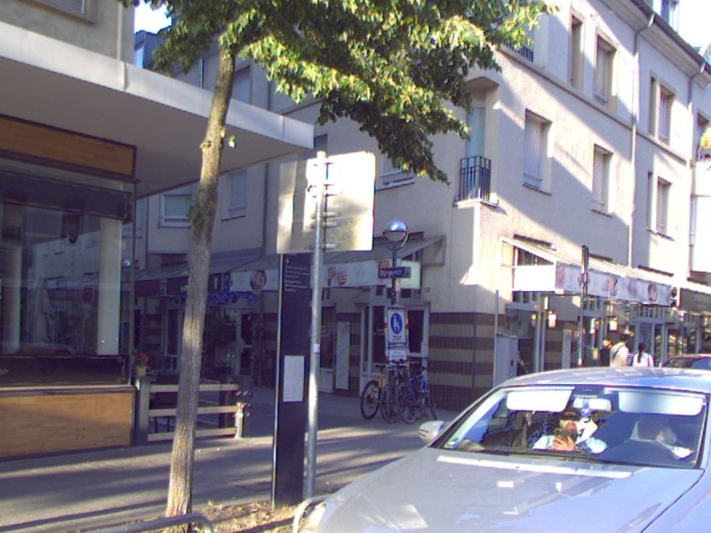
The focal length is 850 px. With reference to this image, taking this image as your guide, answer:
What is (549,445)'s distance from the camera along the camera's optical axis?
5499mm

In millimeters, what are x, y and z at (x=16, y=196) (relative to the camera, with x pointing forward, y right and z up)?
(9090, -3717, 743)

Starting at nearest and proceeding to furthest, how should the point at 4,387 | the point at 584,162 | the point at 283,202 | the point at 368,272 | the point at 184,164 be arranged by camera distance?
the point at 283,202, the point at 4,387, the point at 184,164, the point at 368,272, the point at 584,162

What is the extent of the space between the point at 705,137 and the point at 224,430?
24070 millimetres

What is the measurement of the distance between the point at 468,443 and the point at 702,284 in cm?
2242

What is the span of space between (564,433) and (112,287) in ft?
21.5

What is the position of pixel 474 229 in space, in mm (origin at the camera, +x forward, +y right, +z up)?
(17852, 2402, 713)

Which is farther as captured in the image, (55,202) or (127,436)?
(127,436)

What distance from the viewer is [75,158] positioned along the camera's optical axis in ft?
32.0

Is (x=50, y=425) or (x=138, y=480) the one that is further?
(x=50, y=425)

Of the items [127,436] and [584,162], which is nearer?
[127,436]

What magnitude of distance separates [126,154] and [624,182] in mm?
17126

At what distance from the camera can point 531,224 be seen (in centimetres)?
1955

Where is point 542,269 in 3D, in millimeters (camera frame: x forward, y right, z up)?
(18597, 3940, -100)

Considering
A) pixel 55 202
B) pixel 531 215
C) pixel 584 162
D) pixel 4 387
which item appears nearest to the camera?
pixel 4 387

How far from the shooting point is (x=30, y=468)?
8397mm

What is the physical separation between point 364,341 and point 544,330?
20.4 feet

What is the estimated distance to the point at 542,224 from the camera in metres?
20.0

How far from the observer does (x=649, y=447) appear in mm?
4545

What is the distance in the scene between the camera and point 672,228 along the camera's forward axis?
91.5 ft

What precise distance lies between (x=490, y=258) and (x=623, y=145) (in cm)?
821

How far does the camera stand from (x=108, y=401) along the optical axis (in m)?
9.91

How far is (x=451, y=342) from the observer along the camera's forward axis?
59.3 feet
